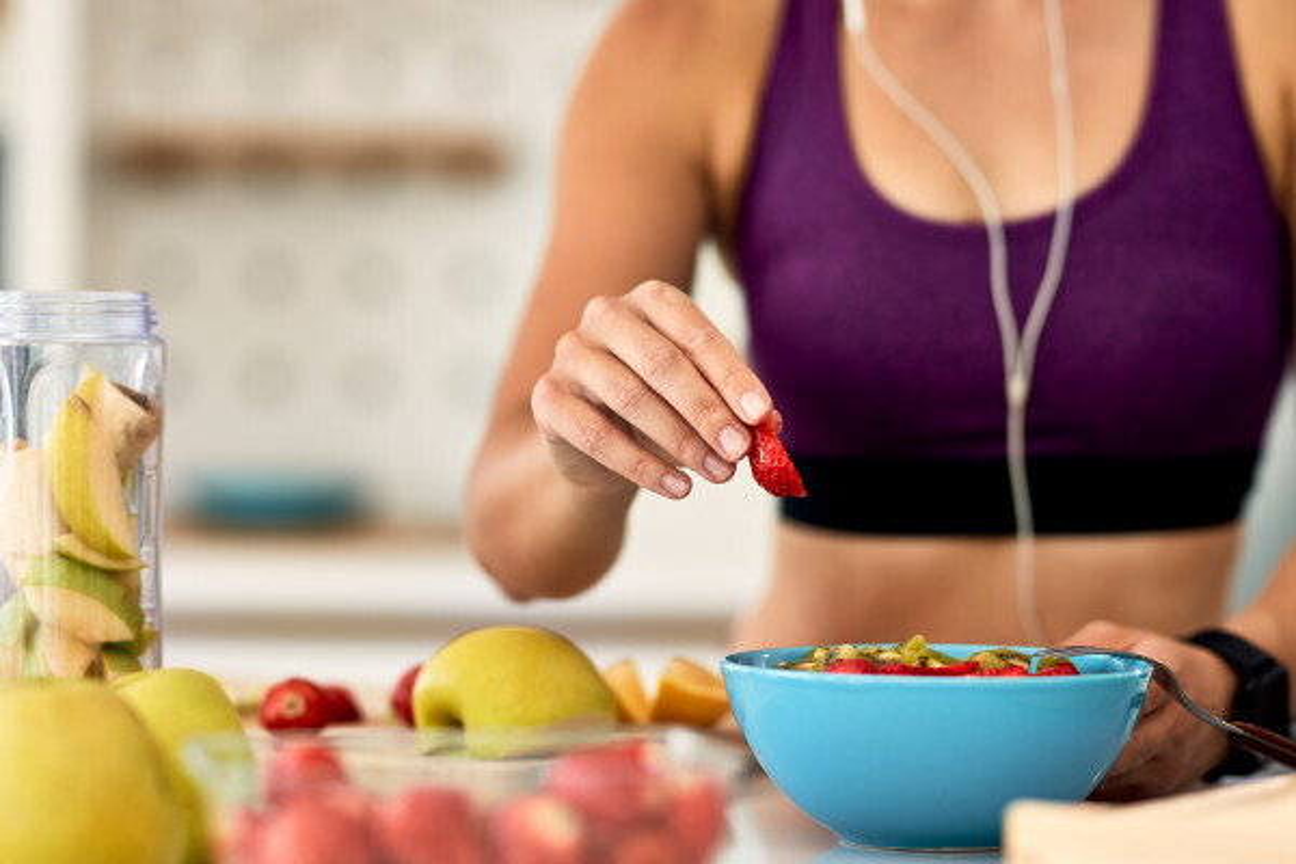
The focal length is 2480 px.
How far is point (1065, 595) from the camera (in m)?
1.462
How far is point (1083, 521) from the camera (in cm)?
144.6
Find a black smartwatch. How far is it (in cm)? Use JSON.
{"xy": [1249, 694], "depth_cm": 106.2}
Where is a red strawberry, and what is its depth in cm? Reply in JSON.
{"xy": [612, 785], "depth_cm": 73.9}
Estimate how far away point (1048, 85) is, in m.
1.479
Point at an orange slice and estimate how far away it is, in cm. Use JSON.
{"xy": [690, 694], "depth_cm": 108.3}
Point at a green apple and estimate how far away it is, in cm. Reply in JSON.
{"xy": [510, 683], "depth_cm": 98.8}
